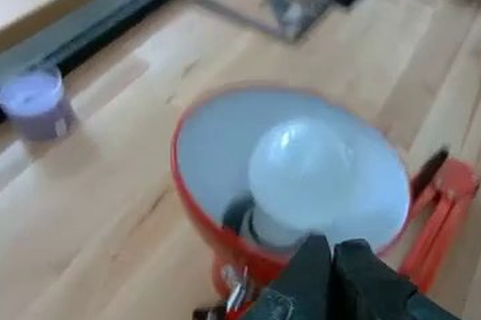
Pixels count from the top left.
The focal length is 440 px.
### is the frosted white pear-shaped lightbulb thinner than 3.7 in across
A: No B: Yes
B

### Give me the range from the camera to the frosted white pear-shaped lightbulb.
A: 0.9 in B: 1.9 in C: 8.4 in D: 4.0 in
C

